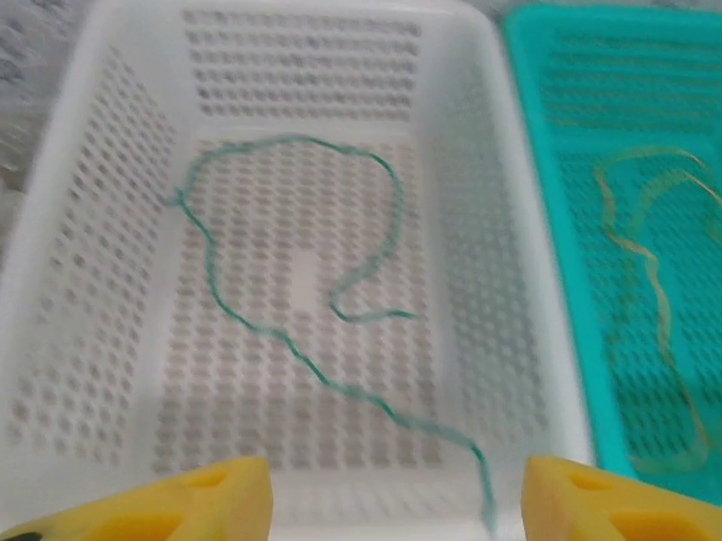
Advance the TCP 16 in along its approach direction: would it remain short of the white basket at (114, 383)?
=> No
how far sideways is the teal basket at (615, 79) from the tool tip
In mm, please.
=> 177 mm right
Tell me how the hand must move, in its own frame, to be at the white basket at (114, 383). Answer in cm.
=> 15.9 cm left / 10.1 cm down / 17.0 cm forward
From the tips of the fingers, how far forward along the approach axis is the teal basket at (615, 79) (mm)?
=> 380 mm
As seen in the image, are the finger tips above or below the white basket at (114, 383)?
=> Below
